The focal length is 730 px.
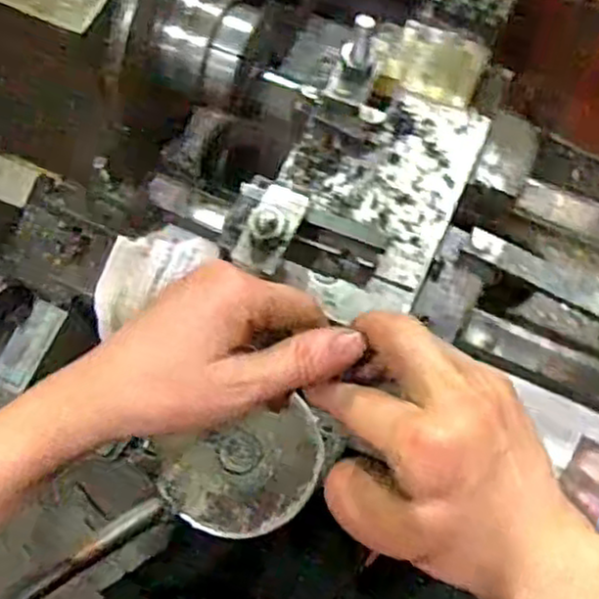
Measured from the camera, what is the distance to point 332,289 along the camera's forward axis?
1.503 feet

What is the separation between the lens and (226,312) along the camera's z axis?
0.295 meters

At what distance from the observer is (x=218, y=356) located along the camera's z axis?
0.970ft

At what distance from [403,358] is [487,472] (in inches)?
2.09

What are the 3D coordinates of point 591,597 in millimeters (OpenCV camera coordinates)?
(113, 117, 289)

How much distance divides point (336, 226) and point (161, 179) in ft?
0.568

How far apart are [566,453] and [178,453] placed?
0.324 meters

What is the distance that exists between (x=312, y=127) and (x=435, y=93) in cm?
11.8

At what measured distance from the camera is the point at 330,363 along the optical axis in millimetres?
311

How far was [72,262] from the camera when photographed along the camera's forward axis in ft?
2.352

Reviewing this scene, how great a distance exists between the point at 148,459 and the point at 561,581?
0.843ft

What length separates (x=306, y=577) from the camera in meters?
0.564

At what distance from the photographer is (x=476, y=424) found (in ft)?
0.891

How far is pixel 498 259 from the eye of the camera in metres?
0.523

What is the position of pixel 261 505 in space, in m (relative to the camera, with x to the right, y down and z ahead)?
(-0.023, 0.124, 0.434)

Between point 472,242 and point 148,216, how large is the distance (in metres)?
0.251

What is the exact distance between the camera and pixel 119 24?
0.423 m

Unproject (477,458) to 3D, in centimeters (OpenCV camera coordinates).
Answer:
(6.4, 5.9, 27.1)
